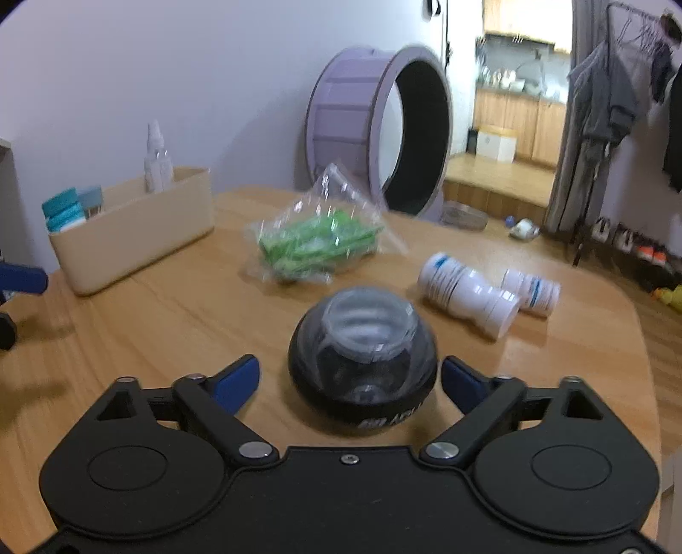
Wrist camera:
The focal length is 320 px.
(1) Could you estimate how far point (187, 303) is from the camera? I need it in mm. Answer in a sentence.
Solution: Seen from the camera, point (187, 303) lies at a depth of 234 millimetres.
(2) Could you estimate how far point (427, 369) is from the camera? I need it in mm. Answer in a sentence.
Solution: Seen from the camera, point (427, 369) lies at a depth of 127 millimetres.
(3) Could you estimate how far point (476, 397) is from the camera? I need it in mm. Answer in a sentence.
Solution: Seen from the camera, point (476, 397) lies at a depth of 107 millimetres.
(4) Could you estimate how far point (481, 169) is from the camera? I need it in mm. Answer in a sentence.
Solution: Seen from the camera, point (481, 169) lies at a depth of 2290 millimetres.
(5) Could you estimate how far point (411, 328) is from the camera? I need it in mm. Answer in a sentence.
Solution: Seen from the camera, point (411, 328) lies at a depth of 135 millimetres.
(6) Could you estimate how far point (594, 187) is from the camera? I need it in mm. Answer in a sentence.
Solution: Seen from the camera, point (594, 187) lies at a depth of 1273 millimetres.
